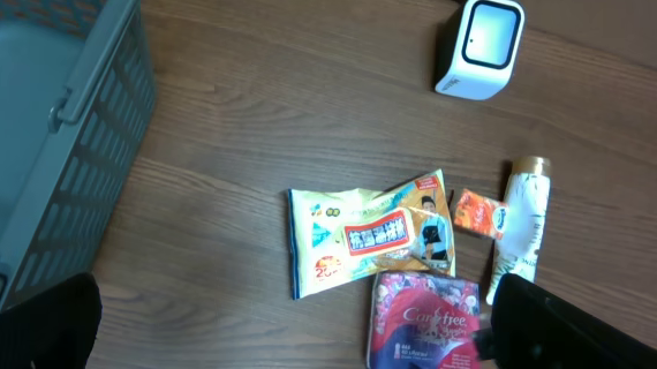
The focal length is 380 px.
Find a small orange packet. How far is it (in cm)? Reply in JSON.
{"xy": [481, 212], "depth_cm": 51.3}
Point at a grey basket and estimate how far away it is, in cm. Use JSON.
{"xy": [38, 81], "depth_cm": 46.3}
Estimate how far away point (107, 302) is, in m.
0.451
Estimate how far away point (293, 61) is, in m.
0.541
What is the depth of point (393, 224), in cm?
47.3
